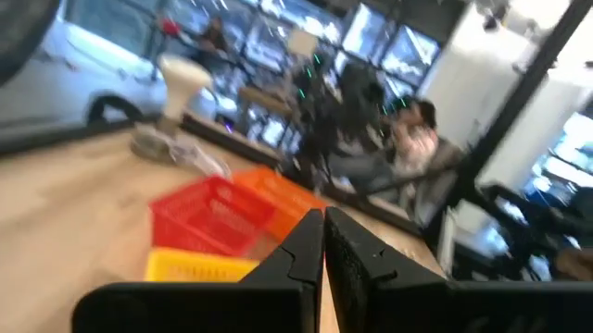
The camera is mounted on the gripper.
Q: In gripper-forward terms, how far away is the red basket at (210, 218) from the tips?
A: 29.0 cm
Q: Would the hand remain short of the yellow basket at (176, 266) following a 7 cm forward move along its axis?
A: Yep
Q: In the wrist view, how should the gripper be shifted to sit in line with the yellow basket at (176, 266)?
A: Left: 11.9 cm, then down: 11.6 cm
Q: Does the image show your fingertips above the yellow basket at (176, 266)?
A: Yep
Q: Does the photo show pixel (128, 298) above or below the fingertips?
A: Below
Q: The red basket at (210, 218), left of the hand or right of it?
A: Left
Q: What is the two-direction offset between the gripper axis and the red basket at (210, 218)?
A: Left: 13.9 cm, then down: 16.2 cm
